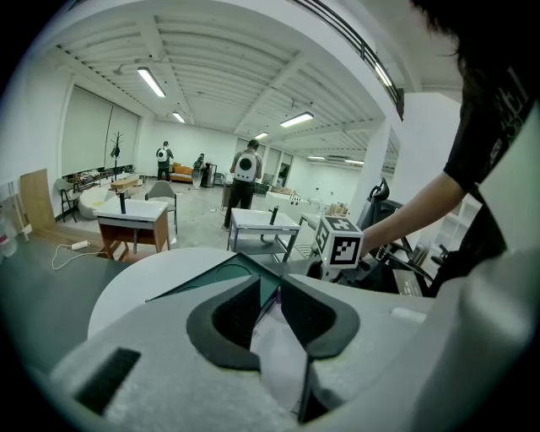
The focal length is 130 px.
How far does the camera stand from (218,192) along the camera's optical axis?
4688 millimetres

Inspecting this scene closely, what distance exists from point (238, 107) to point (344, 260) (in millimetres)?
4223

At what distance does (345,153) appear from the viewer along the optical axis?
404.9 cm

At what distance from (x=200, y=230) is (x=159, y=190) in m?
1.009

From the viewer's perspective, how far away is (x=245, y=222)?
1.150 metres

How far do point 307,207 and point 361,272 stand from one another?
15.134ft

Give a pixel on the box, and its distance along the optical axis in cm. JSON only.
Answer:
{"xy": [215, 278], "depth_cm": 24.4}

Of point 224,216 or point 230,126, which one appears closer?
point 224,216

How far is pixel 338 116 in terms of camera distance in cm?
222.2

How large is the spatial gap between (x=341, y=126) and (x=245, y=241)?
337.8cm

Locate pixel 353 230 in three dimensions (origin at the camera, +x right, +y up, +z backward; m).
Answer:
(0.145, -0.032, -0.199)

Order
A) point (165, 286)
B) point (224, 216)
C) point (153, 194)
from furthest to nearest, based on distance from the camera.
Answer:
1. point (224, 216)
2. point (153, 194)
3. point (165, 286)

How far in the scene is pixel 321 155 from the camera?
4.734 metres

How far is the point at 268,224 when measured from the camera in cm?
124.5

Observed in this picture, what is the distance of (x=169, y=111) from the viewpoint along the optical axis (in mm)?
3047

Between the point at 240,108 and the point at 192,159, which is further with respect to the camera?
the point at 192,159

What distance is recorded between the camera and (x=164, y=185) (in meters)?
1.779

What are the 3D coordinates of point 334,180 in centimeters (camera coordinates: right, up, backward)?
(256.4, 129.4, -468.1)
